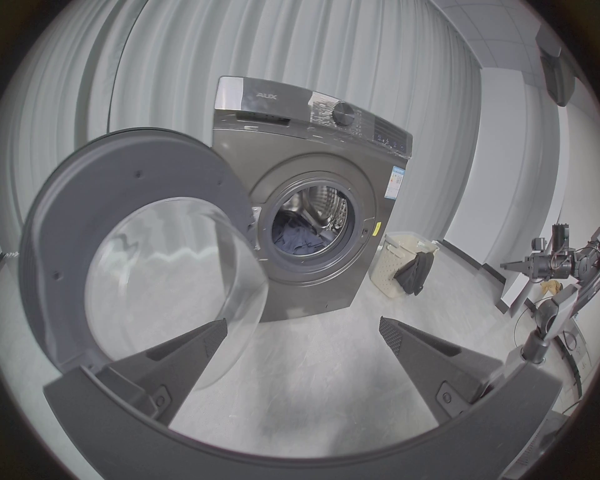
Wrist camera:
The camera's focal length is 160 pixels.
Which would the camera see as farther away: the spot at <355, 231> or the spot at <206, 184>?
the spot at <355, 231>
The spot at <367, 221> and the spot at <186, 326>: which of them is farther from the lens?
the spot at <367, 221>
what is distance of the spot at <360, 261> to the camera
0.631 meters
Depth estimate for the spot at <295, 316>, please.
0.694 meters
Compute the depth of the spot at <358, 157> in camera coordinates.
0.404 meters
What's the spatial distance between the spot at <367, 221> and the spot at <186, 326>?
0.585 meters
